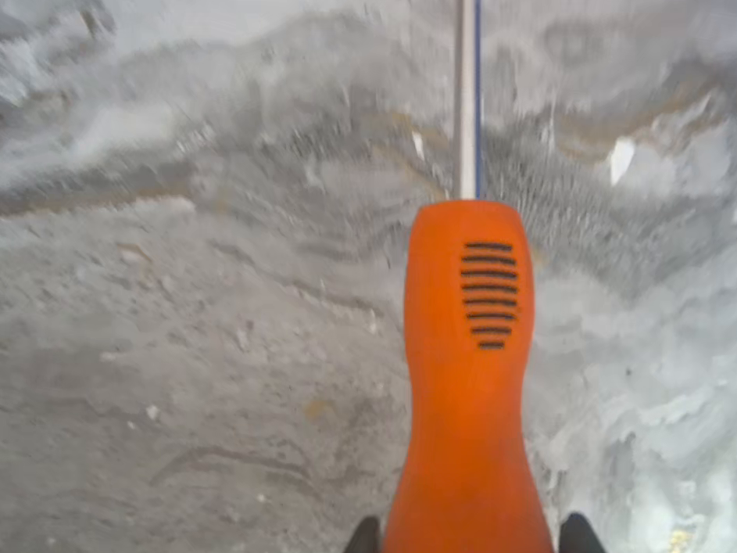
Q1. For this image, determine the depth of the screwdriver at pixel 467,381. Use cm.
A1. Its depth is about 8.2 centimeters.

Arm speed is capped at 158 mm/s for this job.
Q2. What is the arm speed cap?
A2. 158 mm/s

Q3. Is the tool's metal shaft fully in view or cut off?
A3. Cut off at the top

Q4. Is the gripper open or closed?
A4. Open, with its tips apart

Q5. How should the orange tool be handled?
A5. Grip it firmly by the handle and keep the metal end pointed away from people.

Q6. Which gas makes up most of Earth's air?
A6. Nitrogen

